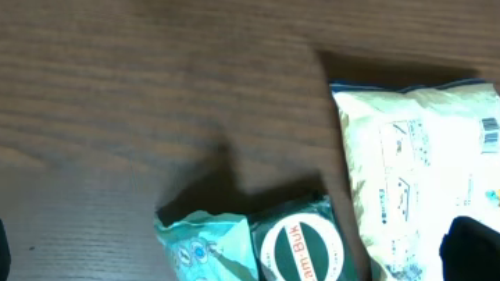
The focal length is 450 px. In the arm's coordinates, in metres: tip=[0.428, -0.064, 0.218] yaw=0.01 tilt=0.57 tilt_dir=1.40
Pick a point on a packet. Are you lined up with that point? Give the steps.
Packet: at (429, 152)
Going straight down, the gripper lands at: (181, 166)
Gap right in the picture ≈ 0.149 m
Gap up in the picture ≈ 0.014 m
Picture right, in the arm's axes = (cos(yaw), sin(yaw)) = (cos(0.01), sin(0.01)) = (1.000, 0.010)
Picture up, in the arm's axes = (-sin(yaw), cos(yaw)) = (-0.010, 1.000)
Move = gap right × picture right + gap up × picture up = 0.149 × (1.000, 0.010) + 0.014 × (-0.010, 1.000) = (0.149, 0.015) m
New position = tip + move = (0.428, -0.064) + (0.149, 0.015) = (0.577, -0.049) m
Length of the move = √(0.149² + 0.015²) = 0.150 m
Lined up (within 0.02 m)? 0.150 ≥ 0.02, so no
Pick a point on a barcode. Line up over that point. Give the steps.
Barcode: at (490, 125)
Going straight down, the gripper lands at: (181, 166)
Gap right in the picture ≈ 0.200 m
Gap up in the picture ≈ 0.030 m
Picture right, in the arm's axes = (cos(yaw), sin(yaw)) = (cos(0.01), sin(0.01)) = (1.000, 0.010)
Picture up, in the arm's axes = (-sin(yaw), cos(yaw)) = (-0.010, 1.000)
Move = gap right × picture right + gap up × picture up = 0.200 × (1.000, 0.010) + 0.030 × (-0.010, 1.000) = (0.200, 0.032) m
New position = tip + move = (0.428, -0.064) + (0.200, 0.032) = (0.628, -0.032) m
Length of the move = √(0.200² + 0.032²) = 0.203 m
Lined up to begin with (within 0.02 m)? 0.203 ≥ 0.02, so no
